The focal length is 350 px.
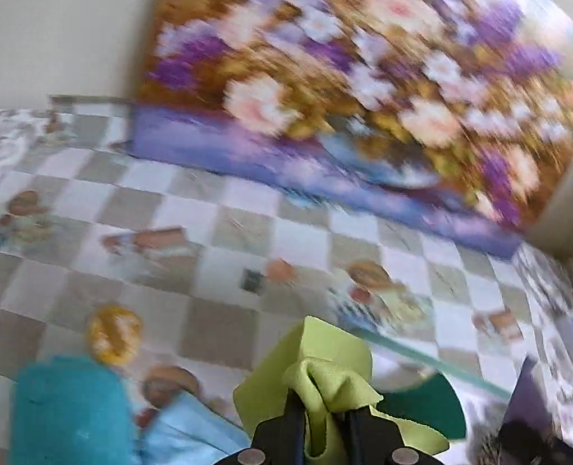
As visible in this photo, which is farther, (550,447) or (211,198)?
(211,198)

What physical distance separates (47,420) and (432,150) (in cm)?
46.0

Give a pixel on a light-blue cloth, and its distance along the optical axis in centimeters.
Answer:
(189, 432), 21.0 centimeters

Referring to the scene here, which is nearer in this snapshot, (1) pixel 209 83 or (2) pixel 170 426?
(2) pixel 170 426

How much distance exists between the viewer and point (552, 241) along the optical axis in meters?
0.547

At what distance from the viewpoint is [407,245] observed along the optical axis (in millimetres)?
429

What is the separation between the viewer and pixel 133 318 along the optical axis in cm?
26.4

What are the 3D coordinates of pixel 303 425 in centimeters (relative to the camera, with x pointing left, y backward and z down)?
(-0.4, -8.6, 5.4)

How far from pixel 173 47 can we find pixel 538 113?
1.504 ft

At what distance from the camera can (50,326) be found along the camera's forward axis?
0.254 meters

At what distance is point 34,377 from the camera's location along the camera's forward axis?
15.3 centimetres

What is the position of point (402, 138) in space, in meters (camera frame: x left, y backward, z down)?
(-0.137, -0.396, -0.119)

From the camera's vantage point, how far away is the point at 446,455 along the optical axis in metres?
0.253

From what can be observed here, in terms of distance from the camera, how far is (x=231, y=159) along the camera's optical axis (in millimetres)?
419

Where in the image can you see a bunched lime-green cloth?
(323, 367)

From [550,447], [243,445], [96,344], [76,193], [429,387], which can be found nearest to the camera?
[550,447]

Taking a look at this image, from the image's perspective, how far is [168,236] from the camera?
349mm

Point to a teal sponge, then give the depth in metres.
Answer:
(68, 429), 0.140 metres

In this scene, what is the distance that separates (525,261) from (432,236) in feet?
0.726

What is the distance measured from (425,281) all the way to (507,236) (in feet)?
0.610
